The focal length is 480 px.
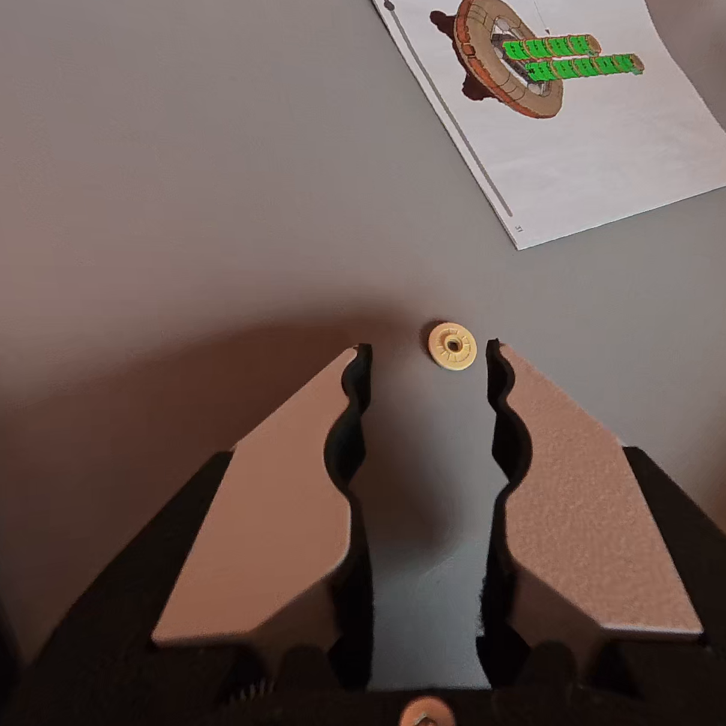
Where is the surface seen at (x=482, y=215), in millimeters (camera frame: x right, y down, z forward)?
(50, -59, 195)

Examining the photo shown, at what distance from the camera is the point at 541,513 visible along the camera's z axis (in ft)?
0.246

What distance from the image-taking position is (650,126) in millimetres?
241

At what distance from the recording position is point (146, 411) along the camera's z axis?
143 mm

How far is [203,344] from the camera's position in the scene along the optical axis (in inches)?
6.02

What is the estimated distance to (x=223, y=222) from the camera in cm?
17.0

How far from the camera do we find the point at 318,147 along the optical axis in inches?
7.49

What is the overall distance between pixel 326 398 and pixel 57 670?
0.208 ft

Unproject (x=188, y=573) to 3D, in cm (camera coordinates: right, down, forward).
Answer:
(-2.4, 3.1, 7.3)

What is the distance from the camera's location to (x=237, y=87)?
7.61 inches

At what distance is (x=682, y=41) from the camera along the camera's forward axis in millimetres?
279

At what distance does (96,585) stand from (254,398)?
0.079 m

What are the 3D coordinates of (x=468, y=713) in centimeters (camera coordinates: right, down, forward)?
(1.1, 3.7, 4.8)

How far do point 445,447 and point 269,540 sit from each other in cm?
8.7

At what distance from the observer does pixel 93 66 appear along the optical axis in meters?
0.184
